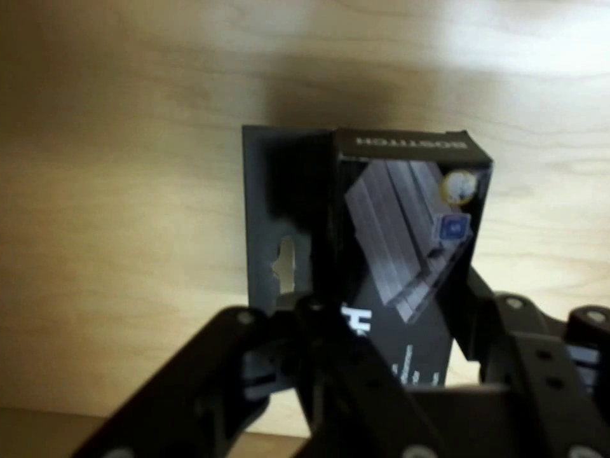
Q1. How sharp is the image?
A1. The image is rather soft and blurry, especially around the gripper at the bottom.

Q2. quick q: the point at (558, 334) farther from cam than the point at (374, 25)?
A2. No.

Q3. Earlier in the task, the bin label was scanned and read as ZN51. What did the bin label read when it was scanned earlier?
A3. The bin label read ZN51.

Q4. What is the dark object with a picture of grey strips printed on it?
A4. It is a Bostitch box of staples.

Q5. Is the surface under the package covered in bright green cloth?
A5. No, the surface is pale and looks like wood grain.

Q6. Does the point at (116, 325) or the point at (35, 184) sit farther from the camera?
A6. The point at (116, 325).

Q7. Which is nearer to us in this shot, the point at (250, 137) or the point at (122, 97)?
A7. The point at (250, 137).

Q8. Range to the spot at (112, 254)?
A8. 207 mm.

